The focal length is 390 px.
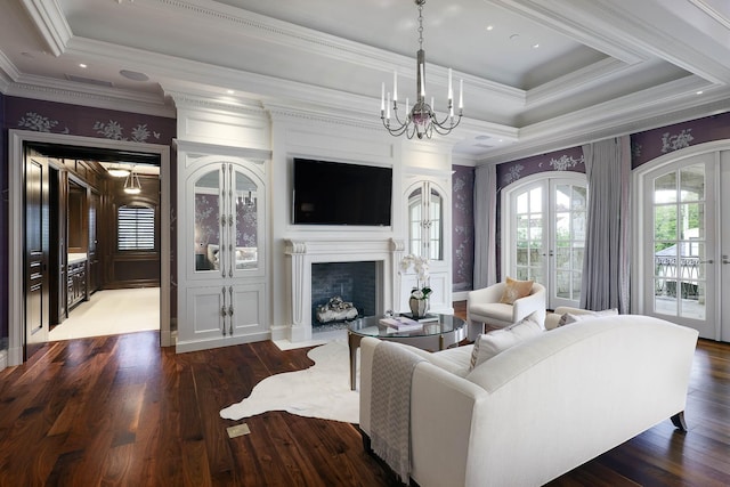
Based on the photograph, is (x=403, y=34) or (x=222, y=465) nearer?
(x=222, y=465)

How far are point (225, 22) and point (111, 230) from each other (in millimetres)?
7355

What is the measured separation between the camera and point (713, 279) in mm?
4320

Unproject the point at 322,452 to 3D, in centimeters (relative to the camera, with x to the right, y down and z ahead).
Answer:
(-24, 118, 219)

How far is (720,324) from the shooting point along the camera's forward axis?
4.29m

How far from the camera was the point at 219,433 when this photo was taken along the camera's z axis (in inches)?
93.4

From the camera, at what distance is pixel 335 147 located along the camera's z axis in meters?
4.71

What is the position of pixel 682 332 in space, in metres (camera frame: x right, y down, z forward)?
(1.80, 0.50, 2.18)

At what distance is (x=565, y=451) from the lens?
5.72ft

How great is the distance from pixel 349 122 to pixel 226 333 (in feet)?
9.41

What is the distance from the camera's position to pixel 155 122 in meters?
4.25

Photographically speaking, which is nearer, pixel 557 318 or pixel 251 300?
pixel 557 318

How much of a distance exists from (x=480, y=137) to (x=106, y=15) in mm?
4671

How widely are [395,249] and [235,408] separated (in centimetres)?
285

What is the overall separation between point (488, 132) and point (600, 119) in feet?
4.53

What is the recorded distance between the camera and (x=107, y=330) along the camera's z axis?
197 inches

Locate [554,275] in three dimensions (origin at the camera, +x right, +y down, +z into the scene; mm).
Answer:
(3006, 506, 6102)

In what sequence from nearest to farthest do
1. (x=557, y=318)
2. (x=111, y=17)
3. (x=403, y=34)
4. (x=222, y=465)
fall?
(x=222, y=465)
(x=557, y=318)
(x=111, y=17)
(x=403, y=34)

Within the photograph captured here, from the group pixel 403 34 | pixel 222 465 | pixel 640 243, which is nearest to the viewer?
pixel 222 465

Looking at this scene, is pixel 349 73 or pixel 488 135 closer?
pixel 349 73

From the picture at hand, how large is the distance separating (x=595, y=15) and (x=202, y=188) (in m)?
3.87

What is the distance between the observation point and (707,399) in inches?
111

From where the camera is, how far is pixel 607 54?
12.8 feet
